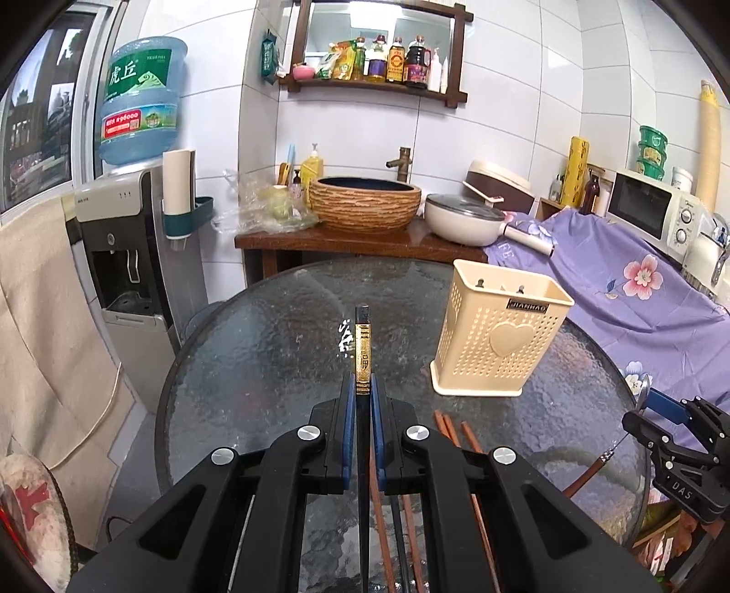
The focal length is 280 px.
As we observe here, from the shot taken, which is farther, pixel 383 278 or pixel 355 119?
pixel 355 119

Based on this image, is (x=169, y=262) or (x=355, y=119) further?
(x=355, y=119)

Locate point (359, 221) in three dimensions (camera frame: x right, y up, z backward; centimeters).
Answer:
(-1.5, 25.5, -80.8)

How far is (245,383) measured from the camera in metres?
0.32

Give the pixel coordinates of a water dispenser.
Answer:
[132,255]

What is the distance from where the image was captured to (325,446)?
7.2 cm

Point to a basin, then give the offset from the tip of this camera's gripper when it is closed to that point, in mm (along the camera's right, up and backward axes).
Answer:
(365, 205), offset (1, 327, -639)

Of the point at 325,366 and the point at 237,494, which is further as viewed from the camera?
the point at 325,366

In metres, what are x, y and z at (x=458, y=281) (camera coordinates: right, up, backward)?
(0.101, 0.028, -0.290)

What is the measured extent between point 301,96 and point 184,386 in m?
1.16

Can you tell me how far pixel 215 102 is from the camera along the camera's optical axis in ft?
1.93

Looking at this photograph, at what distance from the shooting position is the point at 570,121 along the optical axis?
901 millimetres

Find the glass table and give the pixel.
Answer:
(273,365)

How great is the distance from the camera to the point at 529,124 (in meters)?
0.95

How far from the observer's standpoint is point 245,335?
40.1cm

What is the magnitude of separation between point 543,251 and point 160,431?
39.37 inches

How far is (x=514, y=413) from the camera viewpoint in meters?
0.31

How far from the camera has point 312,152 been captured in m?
1.01

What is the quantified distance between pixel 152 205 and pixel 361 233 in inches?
24.24

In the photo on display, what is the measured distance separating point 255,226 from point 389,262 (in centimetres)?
43.0
